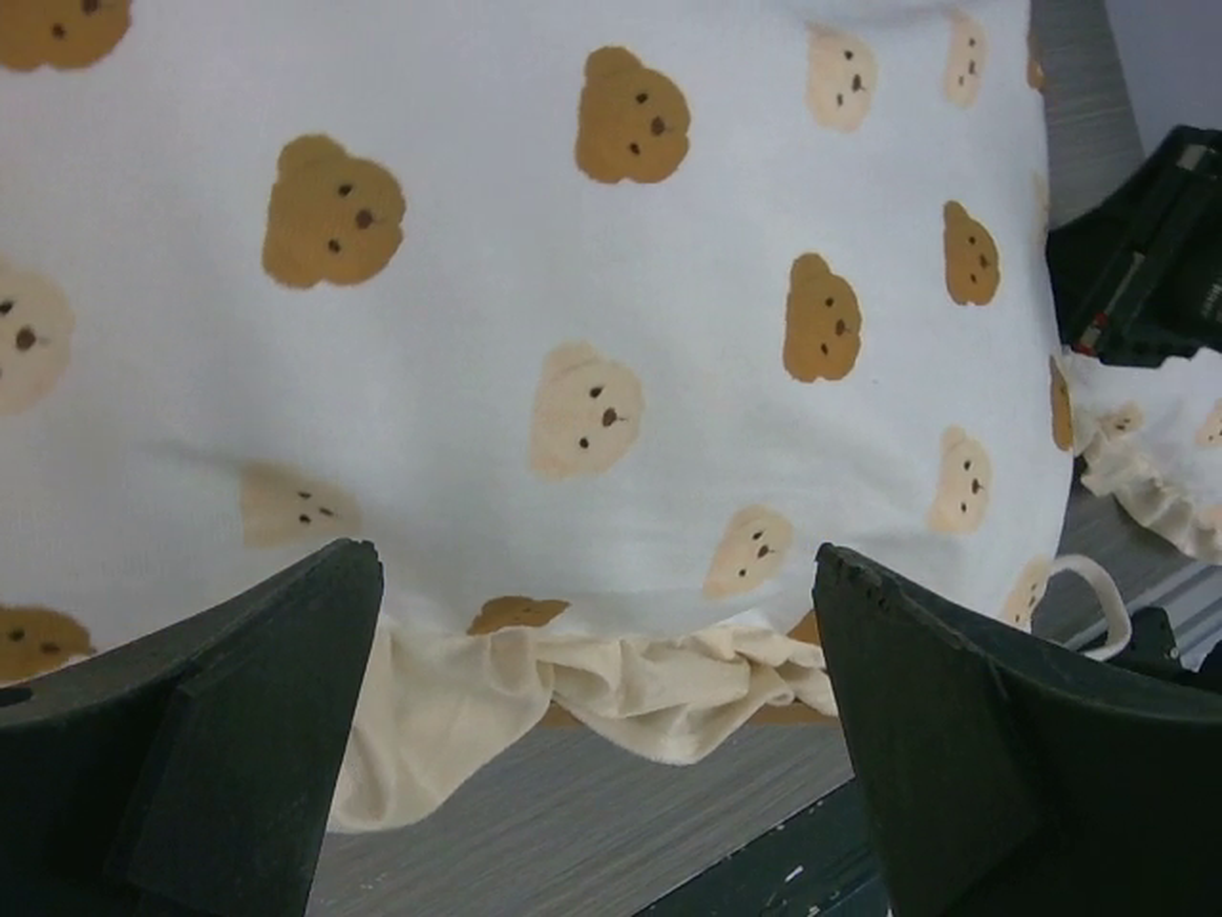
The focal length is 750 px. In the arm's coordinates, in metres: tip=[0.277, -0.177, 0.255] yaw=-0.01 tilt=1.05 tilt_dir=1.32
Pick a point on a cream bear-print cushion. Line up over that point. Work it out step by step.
Cream bear-print cushion: pixel (604, 316)
Spot straight below the gripper: (492, 555)
Error right in the picture ≈ 0.023 m
Error up in the picture ≈ 0.067 m
Picture right, in the arm's axes = (cos(yaw), sin(yaw)) = (cos(-0.01), sin(-0.01)) = (1.000, -0.010)
Picture up, in the arm's axes = (-sin(yaw), cos(yaw)) = (0.010, 1.000)
Move = error right × picture right + error up × picture up = 0.023 × (1.000, -0.010) + 0.067 × (0.010, 1.000) = (0.024, 0.067) m
New position = tip + move = (0.277, -0.177) + (0.024, 0.067) = (0.301, -0.110) m
Length of the move = √(0.024² + 0.067²) = 0.071 m
Lined up to begin with (within 0.02 m)? 0.071 ≥ 0.02, so no
